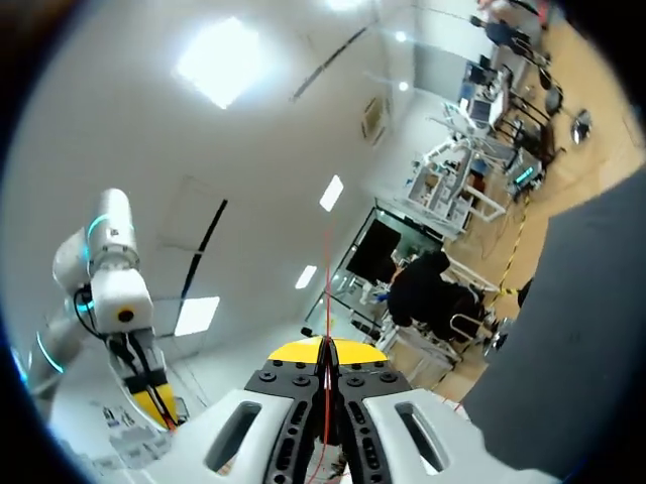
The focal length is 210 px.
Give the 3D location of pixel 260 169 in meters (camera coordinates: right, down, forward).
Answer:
(-0.713, -0.811, 2.071)

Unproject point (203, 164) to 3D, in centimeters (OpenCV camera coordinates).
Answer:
(-102.2, -66.9, 143.1)

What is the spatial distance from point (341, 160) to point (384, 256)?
2.074 metres

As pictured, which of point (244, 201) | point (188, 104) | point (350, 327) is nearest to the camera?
point (188, 104)

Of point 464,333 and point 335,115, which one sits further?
point 335,115

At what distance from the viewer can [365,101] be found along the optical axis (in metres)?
2.966

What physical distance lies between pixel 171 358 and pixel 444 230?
5.661 metres

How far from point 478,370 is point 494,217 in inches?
85.93

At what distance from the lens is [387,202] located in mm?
4861

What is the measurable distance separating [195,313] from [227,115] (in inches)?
88.41

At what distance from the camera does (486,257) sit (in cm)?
219.7

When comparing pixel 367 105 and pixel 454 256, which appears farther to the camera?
pixel 454 256

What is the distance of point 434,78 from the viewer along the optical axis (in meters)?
3.575

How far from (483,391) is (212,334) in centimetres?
346.5

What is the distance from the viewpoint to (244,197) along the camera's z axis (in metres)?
2.088

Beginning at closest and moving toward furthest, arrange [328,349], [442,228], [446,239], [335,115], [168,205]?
[328,349] → [168,205] → [335,115] → [442,228] → [446,239]

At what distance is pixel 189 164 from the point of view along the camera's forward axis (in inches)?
51.41

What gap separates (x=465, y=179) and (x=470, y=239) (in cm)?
142.5

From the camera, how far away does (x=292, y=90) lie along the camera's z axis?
1.719 m

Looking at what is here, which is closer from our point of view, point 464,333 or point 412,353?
point 464,333

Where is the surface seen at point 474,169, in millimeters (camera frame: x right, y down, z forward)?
(3451, -1809, 3909)

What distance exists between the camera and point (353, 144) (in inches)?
138.08

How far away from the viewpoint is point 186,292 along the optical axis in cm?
193.7
